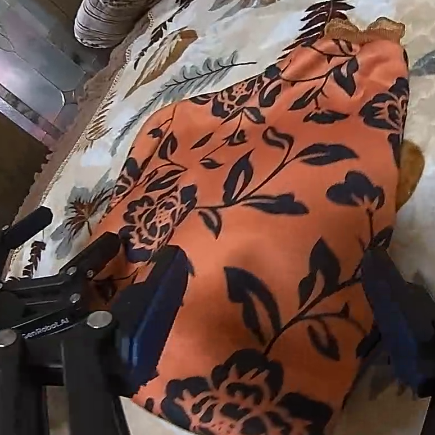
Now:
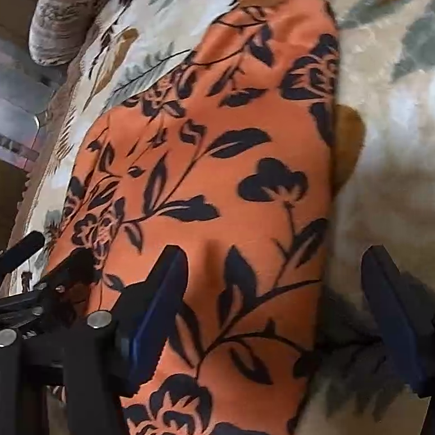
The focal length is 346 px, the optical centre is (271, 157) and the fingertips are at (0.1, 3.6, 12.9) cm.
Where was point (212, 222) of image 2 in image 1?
[301, 217]
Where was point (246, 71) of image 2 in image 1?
[328, 94]
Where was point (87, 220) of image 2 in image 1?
[143, 201]
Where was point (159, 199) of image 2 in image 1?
[243, 191]
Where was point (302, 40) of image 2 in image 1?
[381, 79]
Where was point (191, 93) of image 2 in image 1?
[273, 104]
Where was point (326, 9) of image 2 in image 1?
[403, 56]
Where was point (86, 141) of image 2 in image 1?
[147, 127]
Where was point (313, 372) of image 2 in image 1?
[365, 356]
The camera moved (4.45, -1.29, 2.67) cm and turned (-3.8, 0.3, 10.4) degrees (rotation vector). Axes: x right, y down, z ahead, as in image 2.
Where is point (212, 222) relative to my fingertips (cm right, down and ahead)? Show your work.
Same point in image 1: (301, 217)
Lens distortion: small
With the camera's turn undone = (301, 217) rotated by (3.8, -0.3, -10.4) degrees = (307, 188)
Shift in x = 307 - 212 = 95 px
Pixels from centre = 307 - 271 = 36 px
Depth = (focal length * move right - pixels from centre * move ahead) / shift = (346 * 4.45 - 36 * 2.67) / 95 = (1539.7 - 96.12) / 95 = 1443.58 / 95 = 15.2 cm
Right of the camera = (x - centre x) * depth / focal length = (212 - 271) * 15.2 / 346 = -2.6 cm
Down from the camera = (y - centre y) * depth / focal length = (222 - 157) * 15.2 / 346 = 2.9 cm
From the fingertips = (right, down, depth) - fingertips = (-2.6, 2.9, 15.2) - (0.1, 3.6, 12.9) = (-2.7, -0.7, 2.3) cm
Would closing now pinch that exact spot? no
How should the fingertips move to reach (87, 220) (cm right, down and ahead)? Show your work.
Same point in image 1: (143, 201)
Lens distortion: too large to triangulate
Depth ~ 23.4 cm
Right of the camera ~ -14.0 cm
Down from the camera ~ 4.8 cm
From the fingertips = (right, down, depth) - fingertips = (-14.0, 4.8, 23.4) - (0.1, 3.6, 12.9) = (-14.1, 1.2, 10.5) cm
Would closing now pinch that exact spot? no
